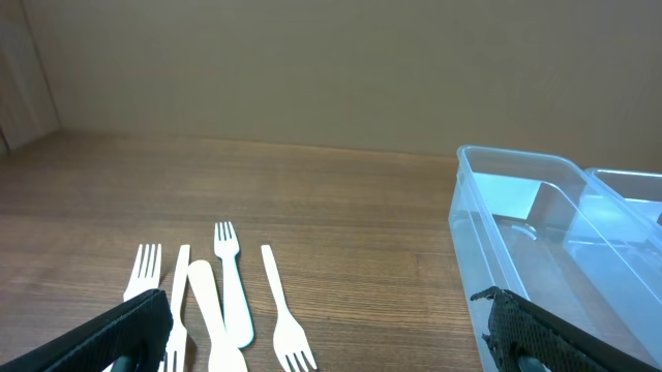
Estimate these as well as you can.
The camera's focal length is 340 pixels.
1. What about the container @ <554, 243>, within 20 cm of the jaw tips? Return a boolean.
false
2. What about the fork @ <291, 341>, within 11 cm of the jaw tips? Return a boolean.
false
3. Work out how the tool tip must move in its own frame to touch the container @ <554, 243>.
right by 27.4 cm, down by 17.0 cm and forward by 26.6 cm
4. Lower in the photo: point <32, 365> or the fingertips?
point <32, 365>
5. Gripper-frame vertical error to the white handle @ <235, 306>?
down by 15.1 cm
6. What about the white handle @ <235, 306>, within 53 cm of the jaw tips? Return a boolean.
true
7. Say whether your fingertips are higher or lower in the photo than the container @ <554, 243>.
lower
